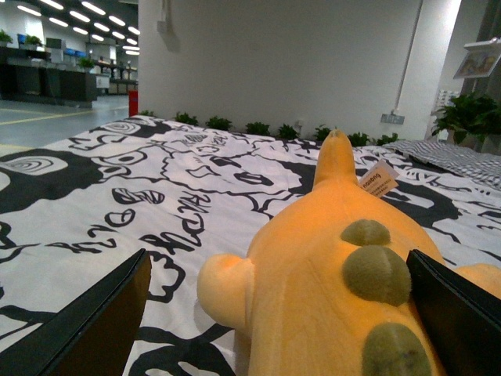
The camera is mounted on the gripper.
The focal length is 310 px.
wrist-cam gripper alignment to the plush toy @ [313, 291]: right by 0.015 m / down by 0.016 m
